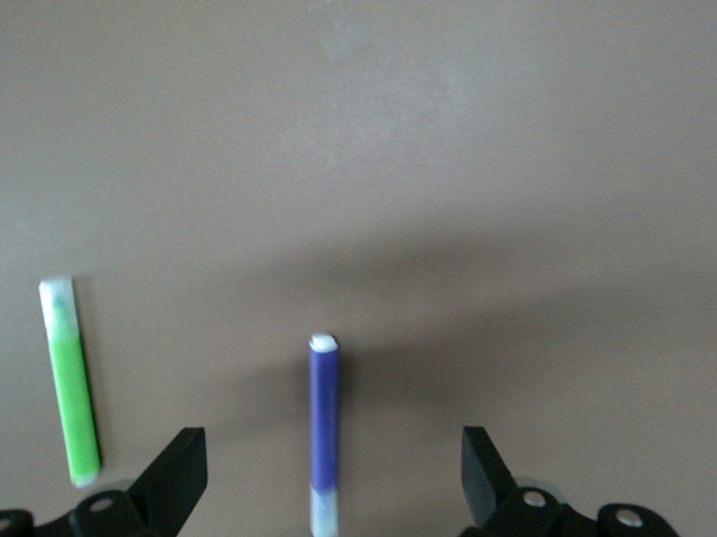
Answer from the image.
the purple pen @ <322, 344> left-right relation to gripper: left
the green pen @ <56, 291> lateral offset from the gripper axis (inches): left by 6.7
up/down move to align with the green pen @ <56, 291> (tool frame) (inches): up by 1.7
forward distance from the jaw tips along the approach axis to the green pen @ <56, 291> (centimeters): 9.5
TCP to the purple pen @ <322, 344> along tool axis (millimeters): 84
